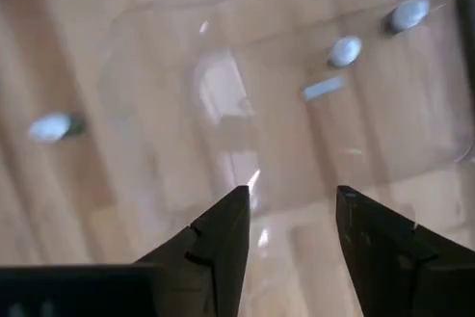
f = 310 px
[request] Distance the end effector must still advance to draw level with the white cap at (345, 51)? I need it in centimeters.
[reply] Approx. 13 cm.
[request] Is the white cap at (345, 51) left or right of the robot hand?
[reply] Right, I think.
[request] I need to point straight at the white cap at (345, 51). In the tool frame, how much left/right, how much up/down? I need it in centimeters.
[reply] Move the gripper 4 cm to the right and 4 cm up.
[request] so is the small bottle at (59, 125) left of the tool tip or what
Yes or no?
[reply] yes
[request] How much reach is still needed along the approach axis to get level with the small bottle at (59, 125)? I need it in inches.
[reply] The small bottle at (59, 125): 5 in.
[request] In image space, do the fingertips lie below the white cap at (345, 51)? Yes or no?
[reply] Yes.
